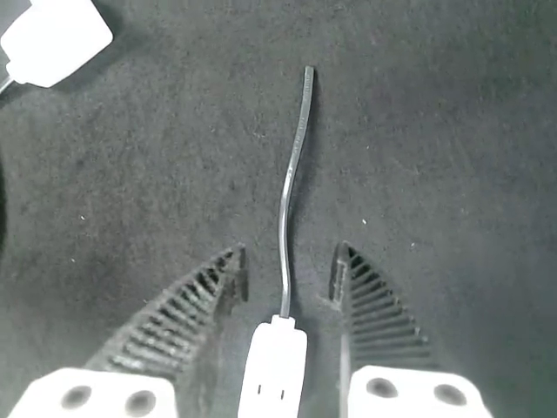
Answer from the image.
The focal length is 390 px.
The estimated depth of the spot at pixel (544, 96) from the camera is 18.5 cm.
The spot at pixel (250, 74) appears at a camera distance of 20.2 cm.
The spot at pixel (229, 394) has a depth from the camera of 22.4 cm.
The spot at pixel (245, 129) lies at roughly 20.6 cm from the camera.
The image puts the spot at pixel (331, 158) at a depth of 20.2 cm.
